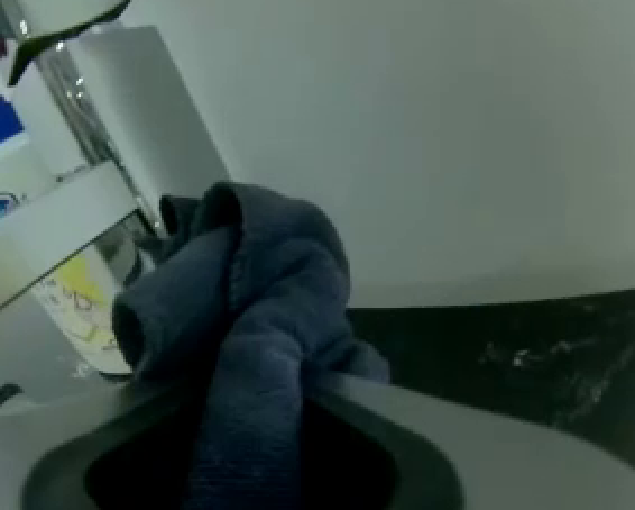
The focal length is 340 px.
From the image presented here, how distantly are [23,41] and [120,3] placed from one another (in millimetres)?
33

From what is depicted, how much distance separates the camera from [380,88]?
121mm

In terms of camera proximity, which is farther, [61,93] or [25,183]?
[25,183]

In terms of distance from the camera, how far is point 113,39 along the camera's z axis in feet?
0.238

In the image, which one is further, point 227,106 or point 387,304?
point 387,304

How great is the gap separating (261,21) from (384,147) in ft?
0.239

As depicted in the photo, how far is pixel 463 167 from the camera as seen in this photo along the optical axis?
0.128 metres

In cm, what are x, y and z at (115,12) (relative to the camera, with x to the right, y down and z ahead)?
(-5.8, -7.2, 7.3)

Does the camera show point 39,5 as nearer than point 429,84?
Yes

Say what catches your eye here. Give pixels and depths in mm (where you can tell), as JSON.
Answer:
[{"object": "faucet", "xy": [113, 126], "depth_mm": 76}, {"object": "dark blue cloth", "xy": [243, 311]}]

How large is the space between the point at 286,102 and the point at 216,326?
9.8 centimetres

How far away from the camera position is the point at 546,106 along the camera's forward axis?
0.343ft

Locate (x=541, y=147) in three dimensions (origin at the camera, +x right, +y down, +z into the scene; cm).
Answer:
(8.4, -3.6, 11.4)

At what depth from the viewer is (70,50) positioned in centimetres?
6.3

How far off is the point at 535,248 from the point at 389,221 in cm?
6.4

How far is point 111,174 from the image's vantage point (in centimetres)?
8.0

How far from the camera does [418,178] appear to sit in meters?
0.138

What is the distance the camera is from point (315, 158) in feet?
0.490
